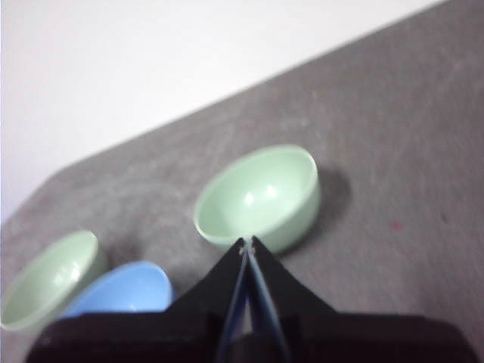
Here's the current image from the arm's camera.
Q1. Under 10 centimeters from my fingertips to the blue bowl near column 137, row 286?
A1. no

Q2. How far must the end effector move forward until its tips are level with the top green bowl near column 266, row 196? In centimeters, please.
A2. 25.6

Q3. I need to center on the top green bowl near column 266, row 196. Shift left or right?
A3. right

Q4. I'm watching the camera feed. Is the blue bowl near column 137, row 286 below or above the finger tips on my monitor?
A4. below

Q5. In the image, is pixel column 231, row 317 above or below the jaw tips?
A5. below

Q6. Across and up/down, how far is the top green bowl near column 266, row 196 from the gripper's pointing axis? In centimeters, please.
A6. right by 2.3 and down by 9.2

